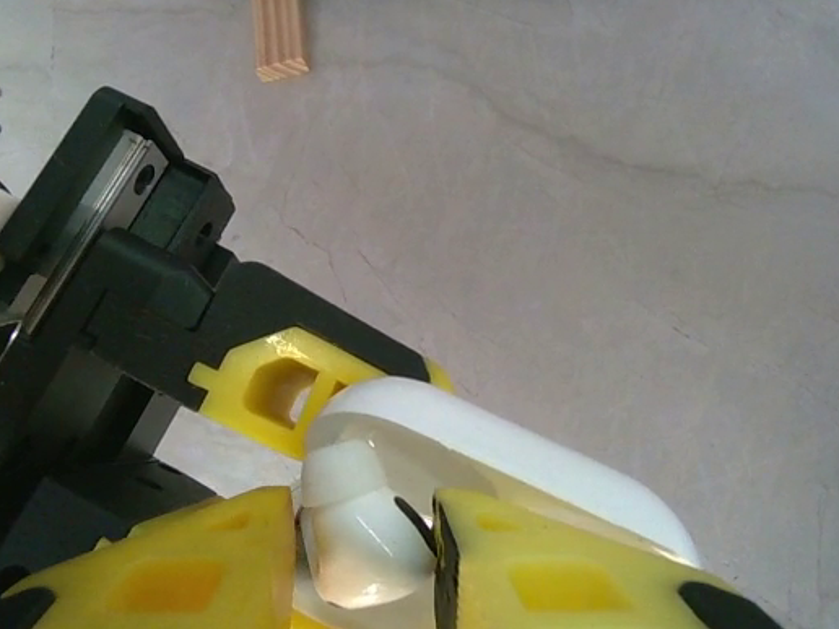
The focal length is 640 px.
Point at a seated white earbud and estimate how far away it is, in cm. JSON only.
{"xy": [368, 553], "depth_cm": 8.6}
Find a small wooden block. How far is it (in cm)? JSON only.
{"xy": [282, 59], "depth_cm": 36.3}
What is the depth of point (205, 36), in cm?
39.8
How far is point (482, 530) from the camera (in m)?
0.075
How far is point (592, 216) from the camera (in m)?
0.310
